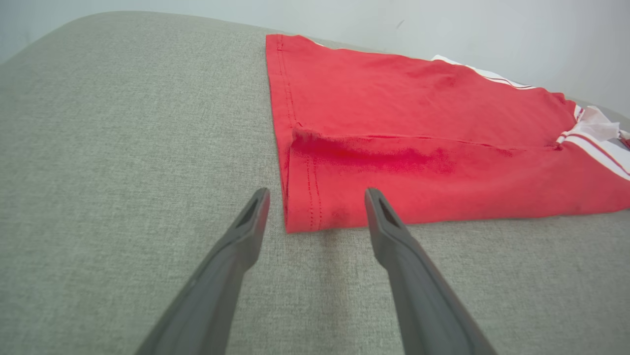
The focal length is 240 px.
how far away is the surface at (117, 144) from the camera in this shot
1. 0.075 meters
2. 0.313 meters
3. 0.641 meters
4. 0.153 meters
4

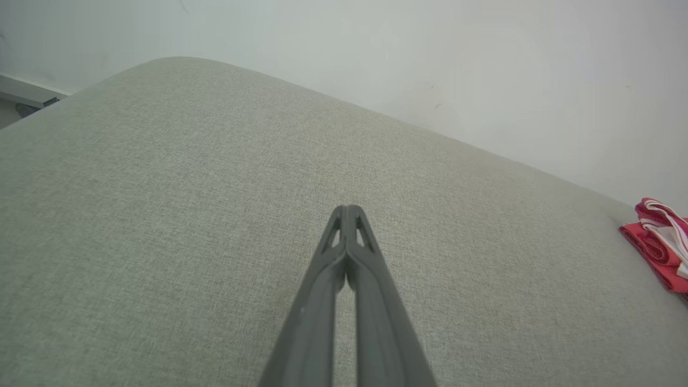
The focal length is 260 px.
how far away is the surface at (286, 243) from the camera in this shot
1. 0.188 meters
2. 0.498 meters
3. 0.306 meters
1

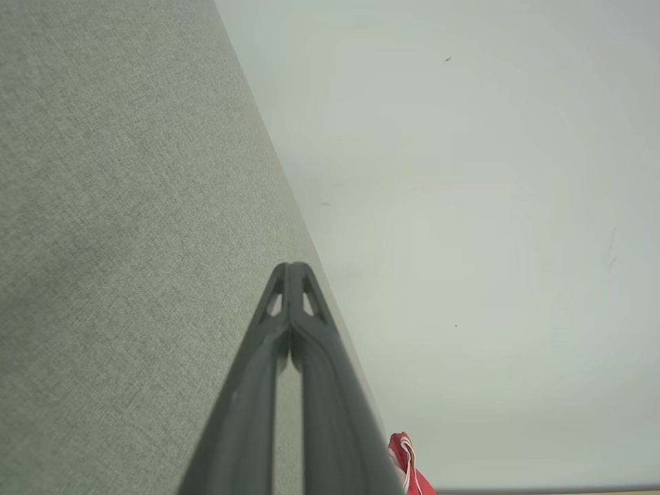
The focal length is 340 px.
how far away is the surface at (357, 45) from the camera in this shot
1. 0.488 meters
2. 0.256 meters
1

